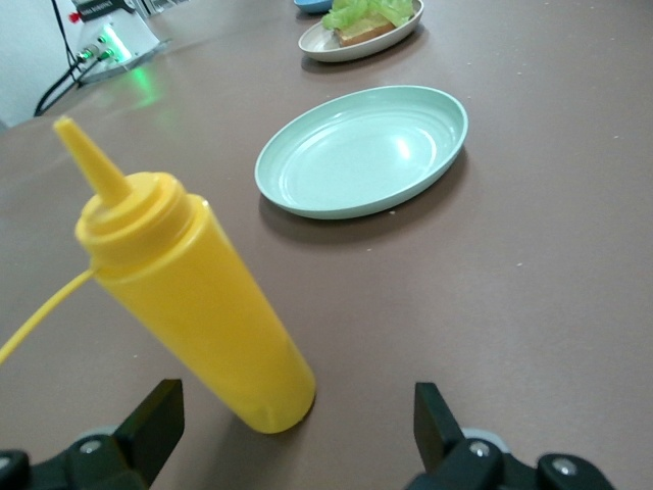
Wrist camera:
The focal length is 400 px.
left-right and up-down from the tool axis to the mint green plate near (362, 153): 0.045 metres right and 0.123 metres up
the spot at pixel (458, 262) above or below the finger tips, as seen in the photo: above
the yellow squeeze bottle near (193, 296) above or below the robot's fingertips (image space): above
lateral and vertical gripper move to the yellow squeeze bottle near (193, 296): 0.037 metres left and 0.045 metres up
